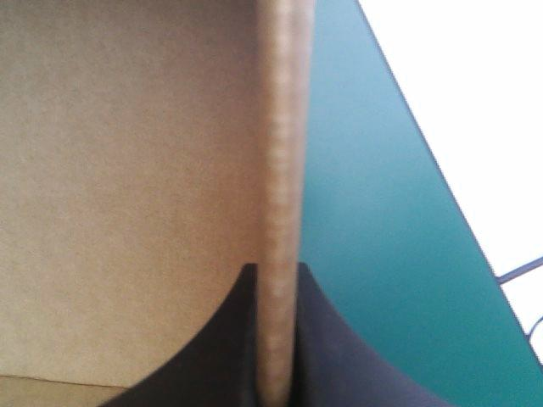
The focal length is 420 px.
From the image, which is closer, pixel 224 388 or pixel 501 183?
pixel 224 388

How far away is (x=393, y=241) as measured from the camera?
22.6 centimetres

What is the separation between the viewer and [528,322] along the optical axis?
0.852ft

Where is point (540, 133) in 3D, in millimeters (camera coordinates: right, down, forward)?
(158, -29, 248)

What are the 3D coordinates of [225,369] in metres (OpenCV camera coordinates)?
(-0.007, 0.030, 0.069)

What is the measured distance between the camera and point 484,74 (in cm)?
24.2

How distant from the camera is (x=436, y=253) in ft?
0.751

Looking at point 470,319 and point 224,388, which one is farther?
point 470,319

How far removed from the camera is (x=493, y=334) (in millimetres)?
239

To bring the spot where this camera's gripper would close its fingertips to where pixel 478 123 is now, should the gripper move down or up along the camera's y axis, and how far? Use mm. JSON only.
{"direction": "up", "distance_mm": 67}

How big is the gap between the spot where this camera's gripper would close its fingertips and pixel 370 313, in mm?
129

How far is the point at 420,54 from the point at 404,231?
10.1cm

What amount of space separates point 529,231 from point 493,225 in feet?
0.075

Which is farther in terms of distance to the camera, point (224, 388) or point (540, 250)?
point (540, 250)

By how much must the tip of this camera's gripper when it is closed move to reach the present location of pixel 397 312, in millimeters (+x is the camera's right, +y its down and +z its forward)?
(69, 39, 111)

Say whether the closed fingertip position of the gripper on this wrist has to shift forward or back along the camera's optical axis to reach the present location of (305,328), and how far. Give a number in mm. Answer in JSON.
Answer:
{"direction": "back", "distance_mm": 38}

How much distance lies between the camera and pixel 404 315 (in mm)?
234

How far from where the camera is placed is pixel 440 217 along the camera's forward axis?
225 mm

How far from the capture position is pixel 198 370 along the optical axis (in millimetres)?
68

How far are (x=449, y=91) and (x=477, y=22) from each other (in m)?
0.041

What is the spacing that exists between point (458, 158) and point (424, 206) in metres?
0.045

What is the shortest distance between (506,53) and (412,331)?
0.167m

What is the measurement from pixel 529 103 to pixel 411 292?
0.130 m

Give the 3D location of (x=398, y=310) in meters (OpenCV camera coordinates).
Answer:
(0.071, 0.071, 0.234)

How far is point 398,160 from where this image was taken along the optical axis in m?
0.218
